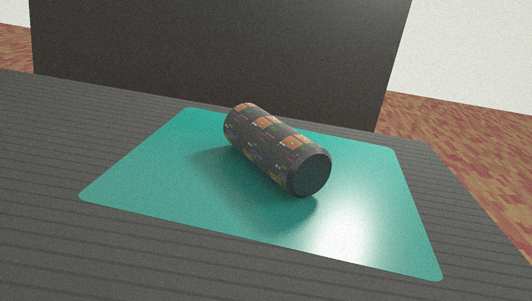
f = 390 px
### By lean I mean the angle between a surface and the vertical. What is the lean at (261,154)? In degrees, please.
2

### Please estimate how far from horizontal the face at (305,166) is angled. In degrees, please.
90

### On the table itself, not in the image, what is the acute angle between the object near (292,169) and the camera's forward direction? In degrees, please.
37

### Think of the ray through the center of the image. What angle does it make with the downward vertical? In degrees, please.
67

